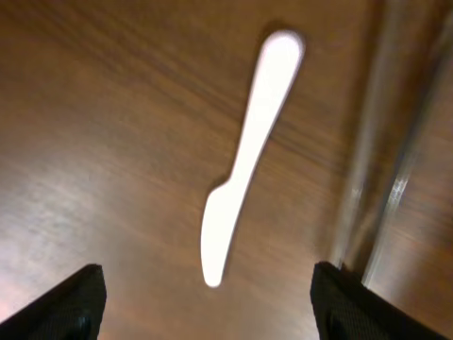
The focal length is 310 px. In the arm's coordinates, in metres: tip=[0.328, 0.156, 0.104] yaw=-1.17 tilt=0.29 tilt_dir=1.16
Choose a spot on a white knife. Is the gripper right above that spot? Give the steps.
White knife: at (281, 52)
Where the gripper would land: (243, 181)
Offset right in the image: about 0.019 m
Offset up in the image: about 0.080 m
Image right, in the arm's axes = (cos(yaw), sin(yaw)) = (cos(-1.17), sin(-1.17)) = (0.390, -0.921)
Image up, in the arm's axes = (-sin(yaw), cos(yaw)) = (0.921, 0.390)
Move = offset right * image right + offset up * image up = 0.019 * (0.390, -0.921) + 0.080 * (0.921, 0.390) = (0.081, 0.014) m
New position = tip + move = (0.328, 0.156) + (0.081, 0.014) = (0.409, 0.170) m
Distance to move = sqrt(0.081^2 + 0.014^2) = 0.082 m
Lined up (within 0.02 m)? 0.082 >= 0.02, so no
